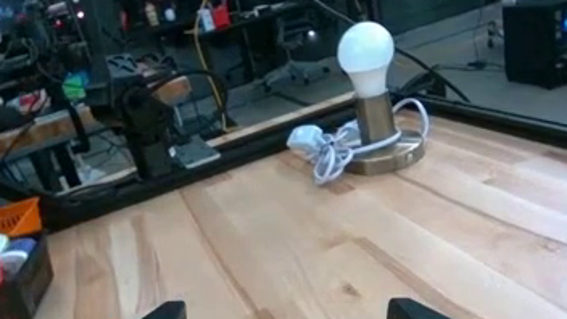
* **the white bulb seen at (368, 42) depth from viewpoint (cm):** 57.3
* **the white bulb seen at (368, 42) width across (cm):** 5.8
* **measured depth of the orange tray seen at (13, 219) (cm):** 62.4
